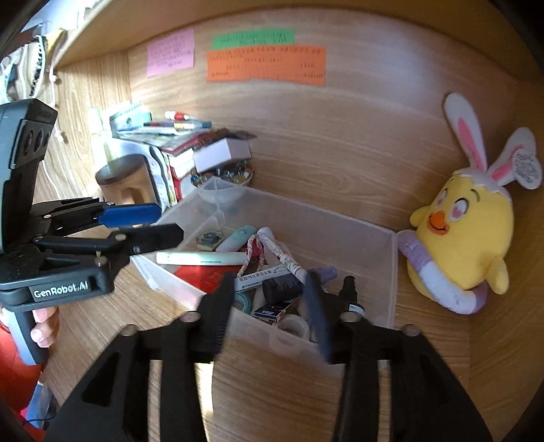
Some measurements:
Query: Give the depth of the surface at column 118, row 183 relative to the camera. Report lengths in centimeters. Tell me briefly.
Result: Measured from the camera, the surface at column 118, row 183 is 23.5 centimeters away.
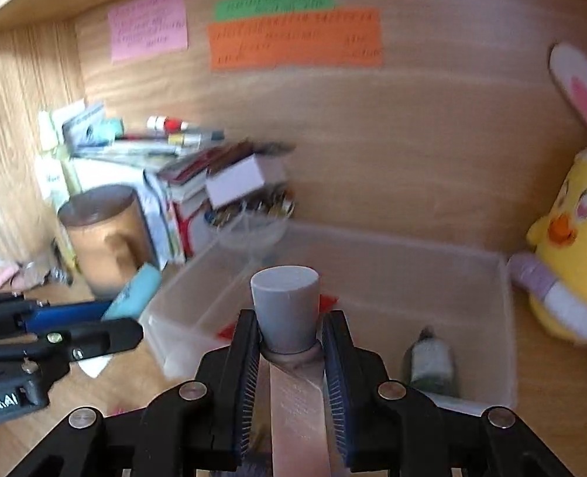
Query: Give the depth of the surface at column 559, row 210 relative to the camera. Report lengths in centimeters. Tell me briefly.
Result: Measured from the camera, the surface at column 559, row 210 is 26.0 centimeters away.
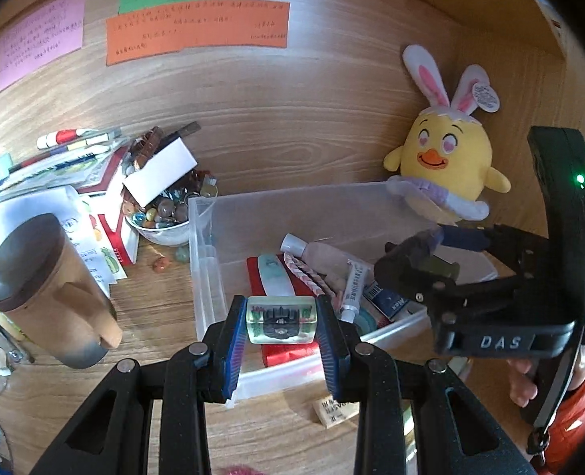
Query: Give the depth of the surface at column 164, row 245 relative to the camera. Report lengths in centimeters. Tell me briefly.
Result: Measured from the camera, the surface at column 164, row 245 is 23.6 centimeters away.
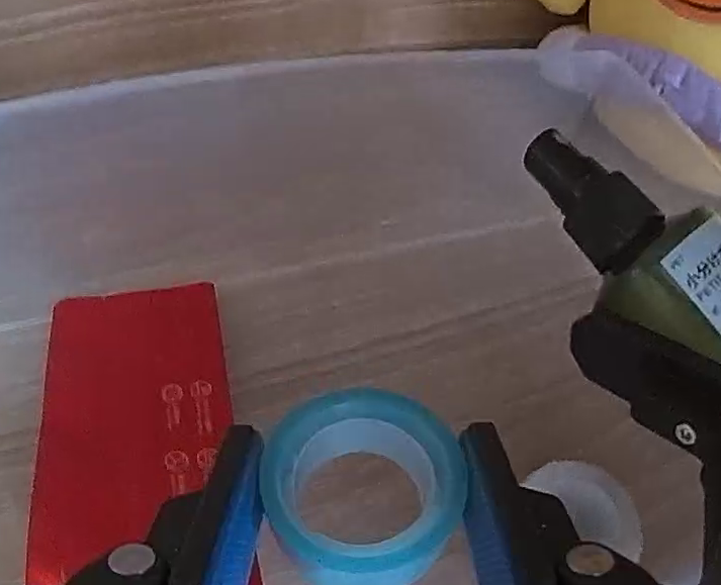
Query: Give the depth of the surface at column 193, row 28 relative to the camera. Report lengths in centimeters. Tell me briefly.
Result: Measured from the camera, the surface at column 193, row 28 is 24.6 centimeters away.
